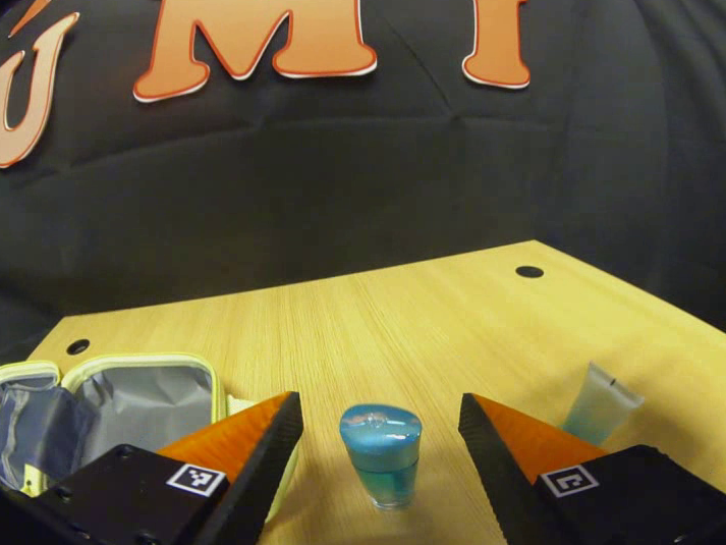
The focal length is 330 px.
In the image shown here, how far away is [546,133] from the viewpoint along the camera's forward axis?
561 millimetres

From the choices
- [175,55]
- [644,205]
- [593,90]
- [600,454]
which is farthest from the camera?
[644,205]

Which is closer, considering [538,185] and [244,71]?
[244,71]

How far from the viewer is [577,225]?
73.4 cm

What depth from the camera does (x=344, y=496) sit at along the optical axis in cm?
21.2

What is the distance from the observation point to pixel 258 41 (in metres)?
0.347

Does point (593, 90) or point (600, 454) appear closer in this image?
point (600, 454)

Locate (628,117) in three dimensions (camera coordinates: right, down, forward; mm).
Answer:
(704, -465, 554)

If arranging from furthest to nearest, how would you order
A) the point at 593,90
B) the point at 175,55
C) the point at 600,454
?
the point at 593,90, the point at 175,55, the point at 600,454

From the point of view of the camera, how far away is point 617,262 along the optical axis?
2.604 feet

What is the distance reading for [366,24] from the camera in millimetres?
374

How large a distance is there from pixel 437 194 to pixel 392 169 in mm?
107

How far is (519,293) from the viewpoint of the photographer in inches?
19.83

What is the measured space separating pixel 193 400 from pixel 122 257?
1.198ft

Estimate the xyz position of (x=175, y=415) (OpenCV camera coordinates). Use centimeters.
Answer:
(-22.2, 19.1, 30.3)

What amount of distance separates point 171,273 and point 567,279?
2.452 ft

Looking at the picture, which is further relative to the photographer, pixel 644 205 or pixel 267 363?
pixel 644 205

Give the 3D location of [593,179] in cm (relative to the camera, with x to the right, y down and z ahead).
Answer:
(59.2, -26.9, 65.8)

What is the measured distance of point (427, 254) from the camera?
657mm

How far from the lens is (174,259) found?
53.1 centimetres

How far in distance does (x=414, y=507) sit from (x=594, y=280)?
0.546 meters

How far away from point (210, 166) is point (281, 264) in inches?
9.45

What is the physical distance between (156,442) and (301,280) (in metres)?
0.431
